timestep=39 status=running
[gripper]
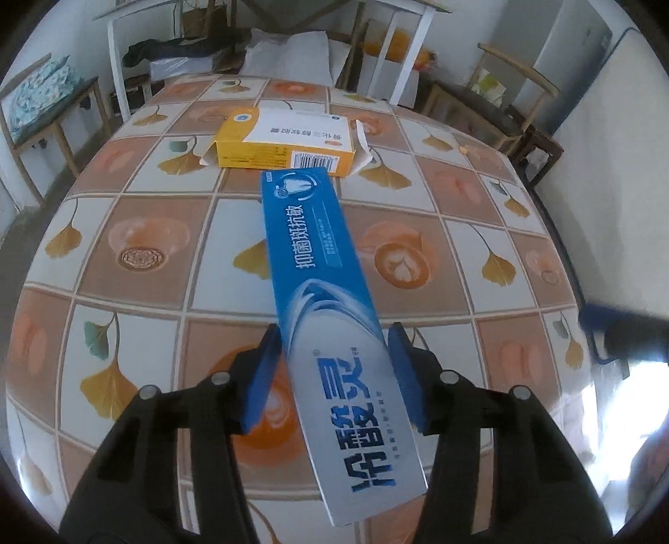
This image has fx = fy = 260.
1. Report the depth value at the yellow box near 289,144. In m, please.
0.183
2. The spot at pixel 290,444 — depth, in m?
0.107
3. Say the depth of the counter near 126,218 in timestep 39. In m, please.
0.151
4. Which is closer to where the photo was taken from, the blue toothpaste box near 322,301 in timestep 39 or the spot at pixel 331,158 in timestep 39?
blue toothpaste box near 322,301 in timestep 39
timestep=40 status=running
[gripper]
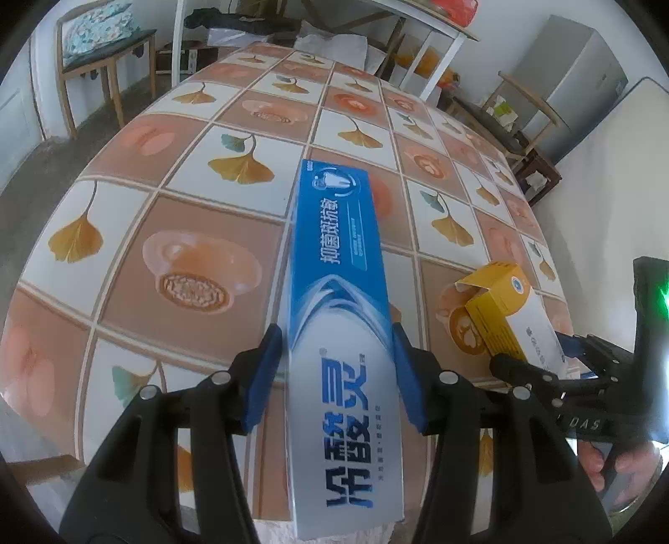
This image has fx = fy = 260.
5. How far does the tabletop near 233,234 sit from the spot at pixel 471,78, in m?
2.462
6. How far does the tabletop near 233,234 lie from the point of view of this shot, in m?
0.148
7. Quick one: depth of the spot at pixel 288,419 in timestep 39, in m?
0.114
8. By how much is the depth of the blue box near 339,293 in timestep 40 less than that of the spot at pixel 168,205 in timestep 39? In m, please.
0.056
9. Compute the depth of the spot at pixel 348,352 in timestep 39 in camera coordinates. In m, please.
0.102
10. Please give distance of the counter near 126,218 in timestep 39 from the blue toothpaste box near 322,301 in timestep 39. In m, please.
0.173
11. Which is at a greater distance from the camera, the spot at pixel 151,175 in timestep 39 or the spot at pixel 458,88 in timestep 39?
spot at pixel 458,88 in timestep 39
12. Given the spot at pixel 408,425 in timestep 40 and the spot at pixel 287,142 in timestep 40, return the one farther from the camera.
spot at pixel 287,142 in timestep 40
